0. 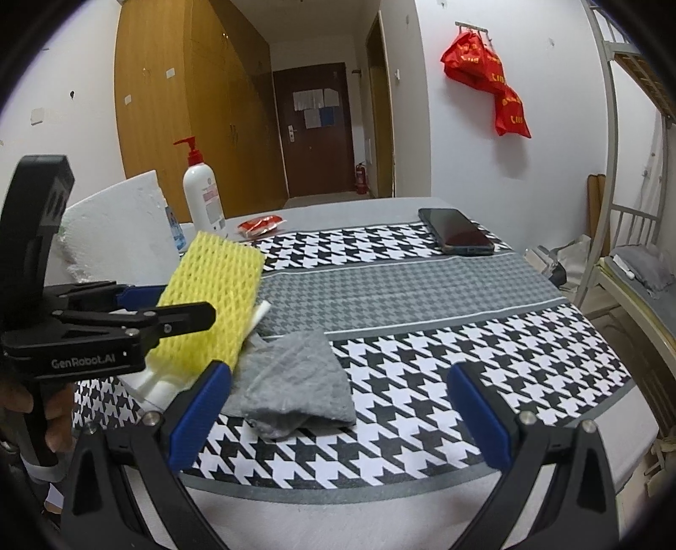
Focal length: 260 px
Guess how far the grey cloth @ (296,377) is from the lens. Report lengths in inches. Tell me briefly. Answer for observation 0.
Looks like 6.1 inches.
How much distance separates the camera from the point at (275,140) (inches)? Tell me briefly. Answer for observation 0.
119.0 inches, roughly.
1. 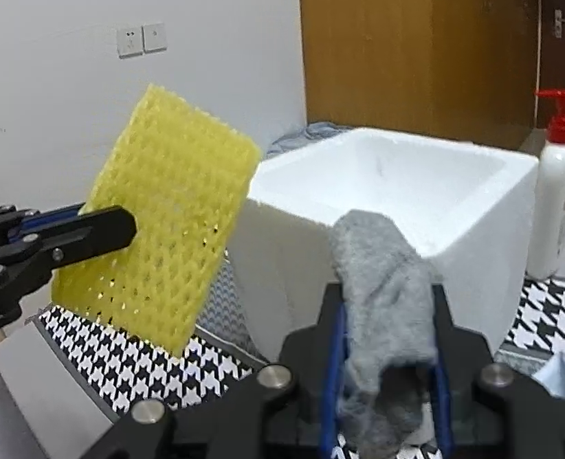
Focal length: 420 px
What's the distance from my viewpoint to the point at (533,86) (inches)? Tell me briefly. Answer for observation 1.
The point at (533,86) sits about 116.6 inches away.
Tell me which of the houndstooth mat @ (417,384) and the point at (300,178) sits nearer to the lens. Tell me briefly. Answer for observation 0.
The houndstooth mat @ (417,384) is nearer.
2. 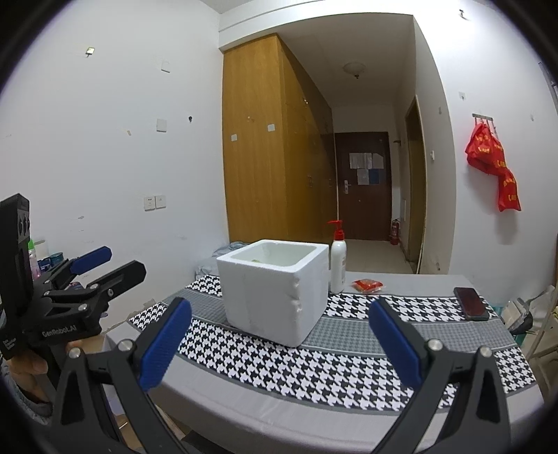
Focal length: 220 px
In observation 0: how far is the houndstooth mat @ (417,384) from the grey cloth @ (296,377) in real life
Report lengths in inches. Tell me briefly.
About 3.1 inches apart.
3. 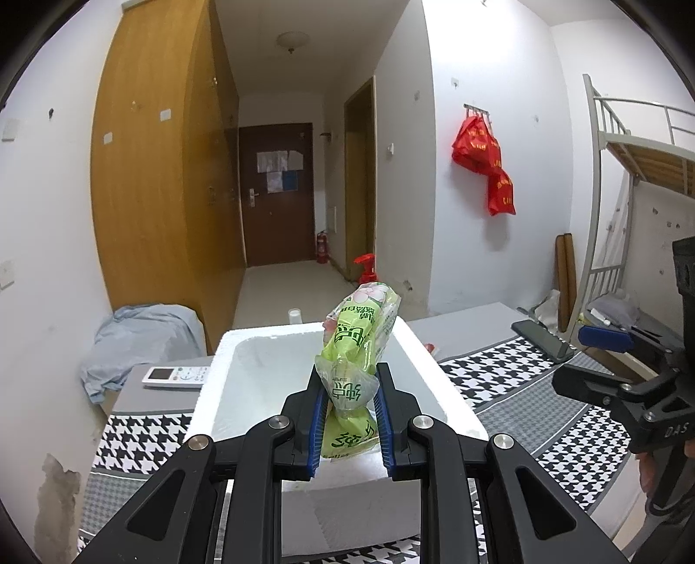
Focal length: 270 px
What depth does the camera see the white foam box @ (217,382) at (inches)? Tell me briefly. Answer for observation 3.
Maybe 7.0 inches.
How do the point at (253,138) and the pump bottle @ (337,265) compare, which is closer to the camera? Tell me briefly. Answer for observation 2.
It's the pump bottle @ (337,265).
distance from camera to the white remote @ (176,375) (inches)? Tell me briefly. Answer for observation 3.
Depth: 15.1 inches.
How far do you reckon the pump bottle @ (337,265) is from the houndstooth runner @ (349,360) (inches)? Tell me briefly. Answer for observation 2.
About 10.6 inches.
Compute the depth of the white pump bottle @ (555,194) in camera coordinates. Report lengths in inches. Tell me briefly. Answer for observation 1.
Its depth is about 13.3 inches.
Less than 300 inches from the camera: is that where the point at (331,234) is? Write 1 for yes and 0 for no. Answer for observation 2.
1
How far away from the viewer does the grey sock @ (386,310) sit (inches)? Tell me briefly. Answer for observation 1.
Maybe 3.8 inches.
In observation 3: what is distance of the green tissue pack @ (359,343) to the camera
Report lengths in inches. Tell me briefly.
It's 4.1 inches away.
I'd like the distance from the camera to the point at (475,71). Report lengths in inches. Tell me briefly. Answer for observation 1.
It's about 67.3 inches away.
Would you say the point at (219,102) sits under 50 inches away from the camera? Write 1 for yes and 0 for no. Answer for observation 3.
0
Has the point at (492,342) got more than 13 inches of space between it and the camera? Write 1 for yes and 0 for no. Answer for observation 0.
0
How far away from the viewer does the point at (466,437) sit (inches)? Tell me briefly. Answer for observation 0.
It's 4.8 inches away.
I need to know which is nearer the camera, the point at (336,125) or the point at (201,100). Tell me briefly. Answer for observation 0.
The point at (201,100).
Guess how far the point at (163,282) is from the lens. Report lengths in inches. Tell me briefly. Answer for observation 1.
Somewhere near 7.4 inches.
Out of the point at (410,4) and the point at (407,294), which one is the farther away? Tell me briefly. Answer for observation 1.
Probably the point at (410,4).
